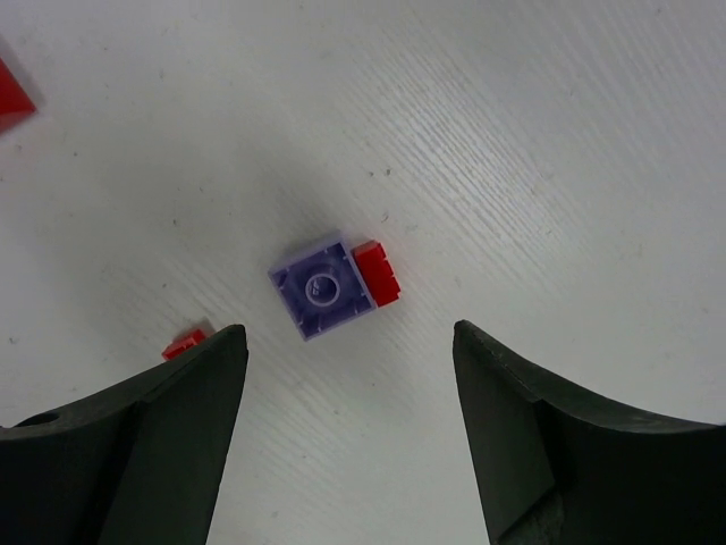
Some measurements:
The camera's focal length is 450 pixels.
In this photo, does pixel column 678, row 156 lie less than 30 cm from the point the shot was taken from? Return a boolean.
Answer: True
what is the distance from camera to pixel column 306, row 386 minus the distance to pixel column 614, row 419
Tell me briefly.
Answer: Estimated 13.7 cm.
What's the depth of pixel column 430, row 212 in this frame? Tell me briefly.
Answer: 19.0 cm from the camera.
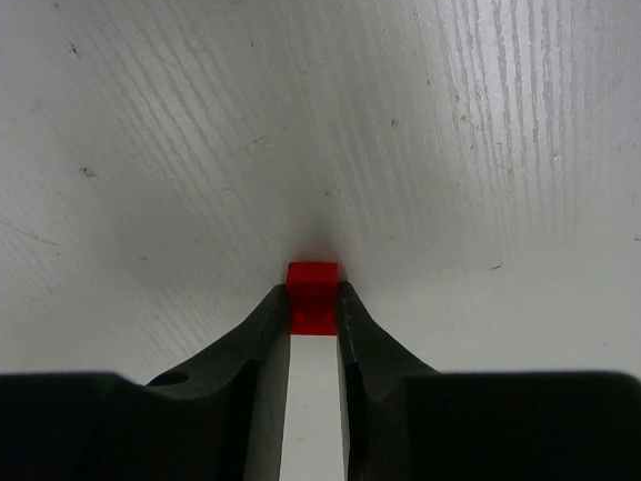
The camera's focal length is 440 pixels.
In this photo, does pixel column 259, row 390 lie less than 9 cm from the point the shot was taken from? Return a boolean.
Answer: True
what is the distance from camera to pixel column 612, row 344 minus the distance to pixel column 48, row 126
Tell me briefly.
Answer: Estimated 3.5 cm.
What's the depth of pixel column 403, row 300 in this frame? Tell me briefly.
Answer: 15.2 cm from the camera.
